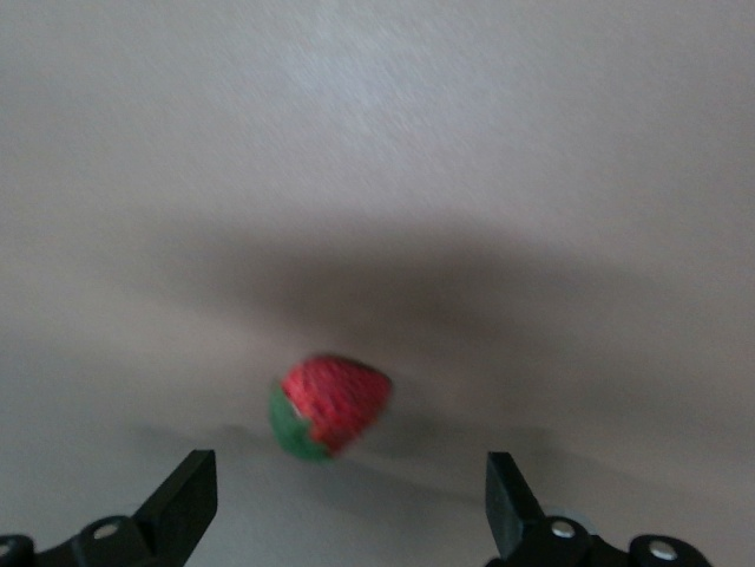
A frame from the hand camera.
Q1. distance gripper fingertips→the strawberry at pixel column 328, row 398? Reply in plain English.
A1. Around 4 cm, I'd say.

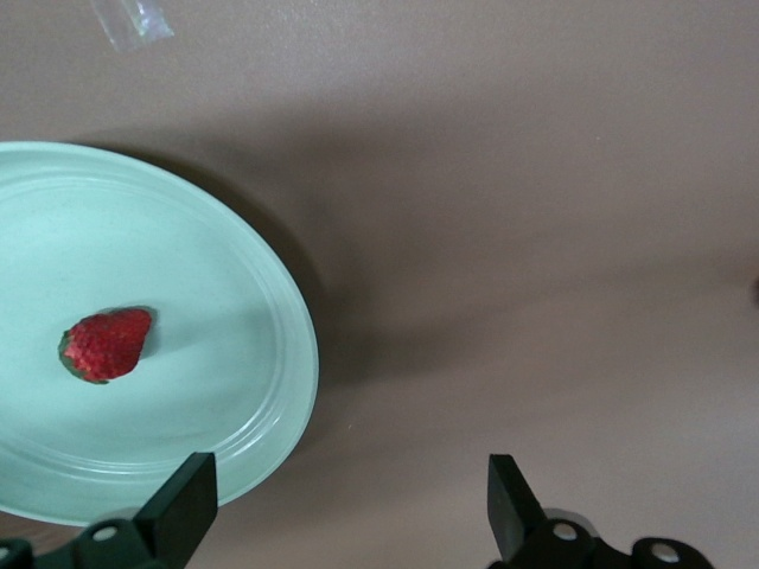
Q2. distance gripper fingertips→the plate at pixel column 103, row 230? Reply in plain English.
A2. Around 15 cm, I'd say.

